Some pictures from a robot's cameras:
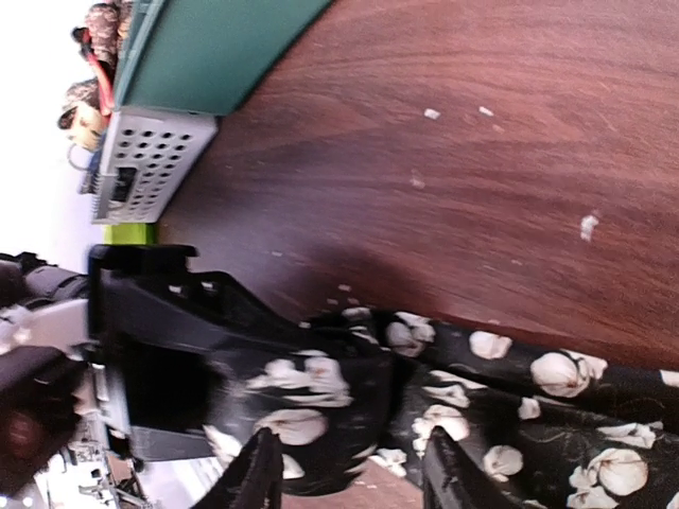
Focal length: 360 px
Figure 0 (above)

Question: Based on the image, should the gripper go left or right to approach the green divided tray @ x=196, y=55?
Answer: Left

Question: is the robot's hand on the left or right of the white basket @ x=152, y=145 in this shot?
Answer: Right

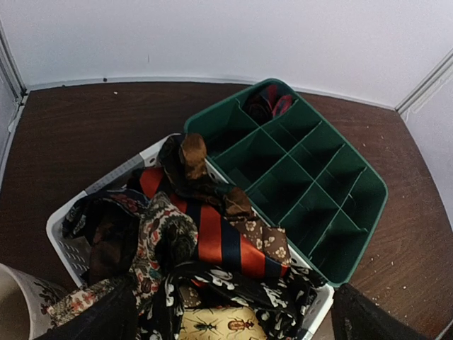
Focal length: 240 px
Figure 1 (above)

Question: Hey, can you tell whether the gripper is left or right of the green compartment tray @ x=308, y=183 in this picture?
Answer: Left

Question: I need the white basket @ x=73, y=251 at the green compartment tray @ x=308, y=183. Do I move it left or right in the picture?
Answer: Right

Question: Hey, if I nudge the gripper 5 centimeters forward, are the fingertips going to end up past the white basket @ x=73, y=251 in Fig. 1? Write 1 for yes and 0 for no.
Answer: 0

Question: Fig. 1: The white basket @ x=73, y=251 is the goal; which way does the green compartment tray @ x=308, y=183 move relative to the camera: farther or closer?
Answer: Closer

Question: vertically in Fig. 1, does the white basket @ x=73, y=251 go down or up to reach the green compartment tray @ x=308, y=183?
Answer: Up

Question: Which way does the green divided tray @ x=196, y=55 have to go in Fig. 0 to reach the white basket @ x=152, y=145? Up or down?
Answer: Down

